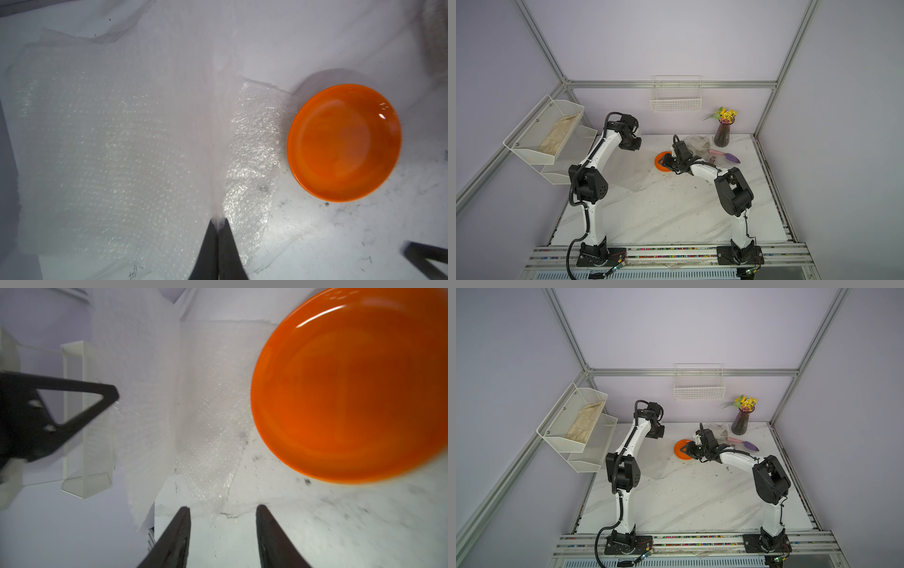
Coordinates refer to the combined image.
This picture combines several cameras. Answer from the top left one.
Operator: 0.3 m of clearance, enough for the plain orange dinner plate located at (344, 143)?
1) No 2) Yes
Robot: 2)
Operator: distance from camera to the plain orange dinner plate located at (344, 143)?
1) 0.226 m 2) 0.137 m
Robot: 1)
